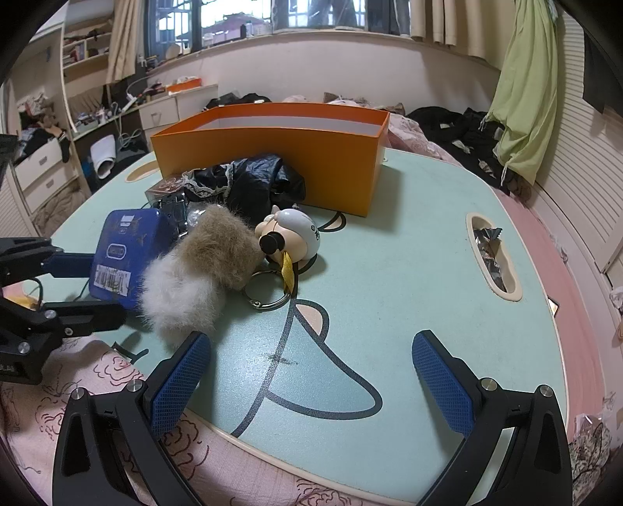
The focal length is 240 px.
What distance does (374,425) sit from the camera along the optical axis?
3.46 inches

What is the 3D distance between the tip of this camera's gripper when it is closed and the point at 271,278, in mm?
43

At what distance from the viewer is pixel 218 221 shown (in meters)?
0.119

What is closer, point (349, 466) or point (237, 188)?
point (349, 466)

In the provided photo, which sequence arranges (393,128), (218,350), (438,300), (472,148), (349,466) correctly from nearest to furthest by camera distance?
1. (349,466)
2. (218,350)
3. (438,300)
4. (393,128)
5. (472,148)

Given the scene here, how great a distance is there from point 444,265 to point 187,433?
0.612 feet

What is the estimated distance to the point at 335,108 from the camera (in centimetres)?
24.7

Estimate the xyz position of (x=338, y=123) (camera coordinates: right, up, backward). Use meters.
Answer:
(0.034, 0.172, -0.258)

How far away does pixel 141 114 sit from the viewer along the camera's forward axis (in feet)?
3.432

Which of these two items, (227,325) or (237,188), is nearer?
(227,325)

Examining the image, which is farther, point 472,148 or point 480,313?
point 472,148

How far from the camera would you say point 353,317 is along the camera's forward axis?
129 millimetres

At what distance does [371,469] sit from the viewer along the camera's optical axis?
0.239 feet

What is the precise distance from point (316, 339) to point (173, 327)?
7.3 centimetres

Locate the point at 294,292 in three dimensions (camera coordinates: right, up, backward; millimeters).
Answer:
(-10, -16, -142)

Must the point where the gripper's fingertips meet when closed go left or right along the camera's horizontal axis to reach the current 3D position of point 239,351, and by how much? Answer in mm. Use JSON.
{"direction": "left", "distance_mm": 37}

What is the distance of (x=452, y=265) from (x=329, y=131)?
0.132 metres

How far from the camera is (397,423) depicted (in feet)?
0.287

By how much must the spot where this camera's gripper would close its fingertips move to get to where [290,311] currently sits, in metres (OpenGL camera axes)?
(-0.012, 0.011, -0.003)

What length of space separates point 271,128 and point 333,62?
1.318m

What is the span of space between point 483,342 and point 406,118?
1.188m

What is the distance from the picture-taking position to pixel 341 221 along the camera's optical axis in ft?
0.626

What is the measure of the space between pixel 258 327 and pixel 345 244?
8.5 centimetres

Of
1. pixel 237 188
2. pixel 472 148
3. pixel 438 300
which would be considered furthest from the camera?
pixel 472 148

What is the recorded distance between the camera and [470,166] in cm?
87.0

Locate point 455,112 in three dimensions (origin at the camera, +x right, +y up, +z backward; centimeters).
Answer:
(78.4, 82.9, -94.8)

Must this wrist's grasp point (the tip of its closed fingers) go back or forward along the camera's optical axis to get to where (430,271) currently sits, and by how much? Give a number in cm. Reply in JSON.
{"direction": "forward", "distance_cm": 2.3}
